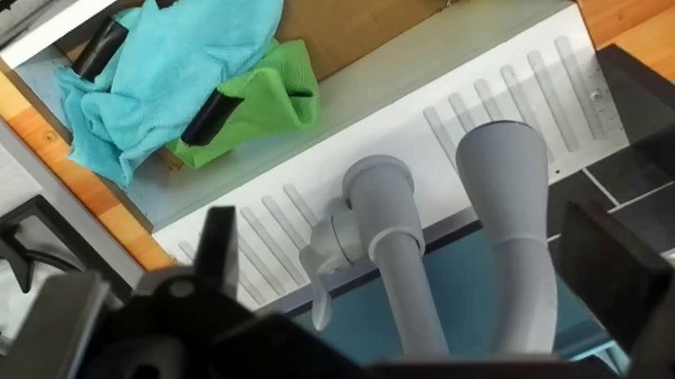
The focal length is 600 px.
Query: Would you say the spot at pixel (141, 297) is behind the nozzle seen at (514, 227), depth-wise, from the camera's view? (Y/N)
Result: N.
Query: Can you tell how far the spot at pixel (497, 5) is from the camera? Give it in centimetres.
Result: Roughly 42.6 cm from the viewpoint.
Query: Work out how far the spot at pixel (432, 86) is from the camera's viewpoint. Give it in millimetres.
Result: The spot at pixel (432, 86) sits about 398 mm away.
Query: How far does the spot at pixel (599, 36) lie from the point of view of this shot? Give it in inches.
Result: Looks like 15.0 in.
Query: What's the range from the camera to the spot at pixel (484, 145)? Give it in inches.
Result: It's about 9.7 in away.
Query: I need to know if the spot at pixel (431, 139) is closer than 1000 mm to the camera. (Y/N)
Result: Y.
